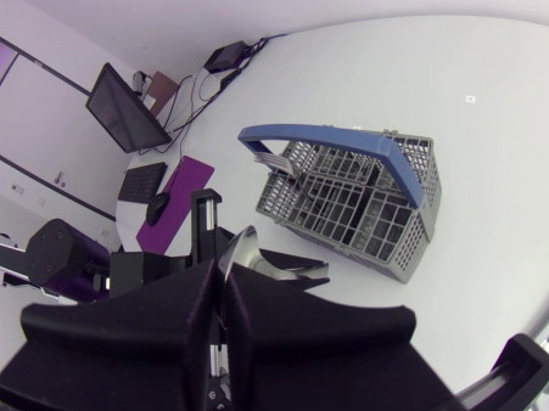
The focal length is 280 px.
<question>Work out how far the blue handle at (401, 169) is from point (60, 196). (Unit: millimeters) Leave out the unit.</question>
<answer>2987</answer>
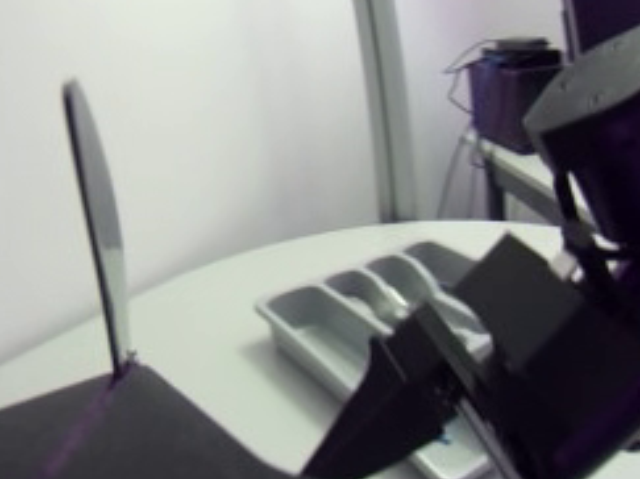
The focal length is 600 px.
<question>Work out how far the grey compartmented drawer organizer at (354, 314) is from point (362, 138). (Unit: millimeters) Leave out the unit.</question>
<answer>787</answer>
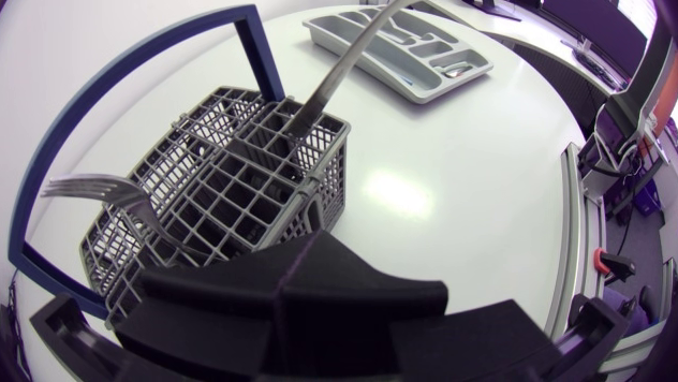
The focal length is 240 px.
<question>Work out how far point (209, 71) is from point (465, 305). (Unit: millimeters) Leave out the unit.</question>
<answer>634</answer>
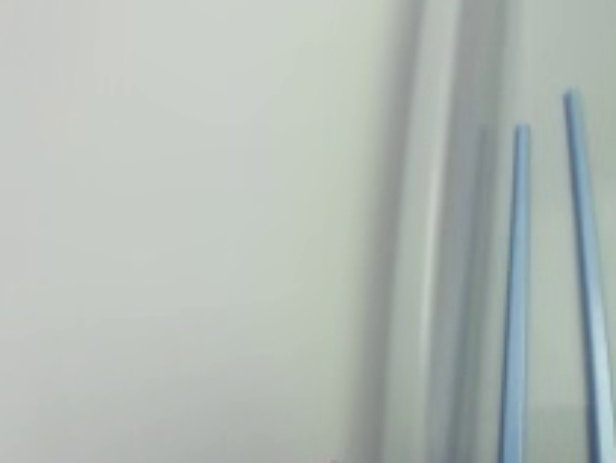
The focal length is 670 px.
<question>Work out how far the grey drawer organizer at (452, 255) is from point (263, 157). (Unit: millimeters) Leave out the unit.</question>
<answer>95</answer>
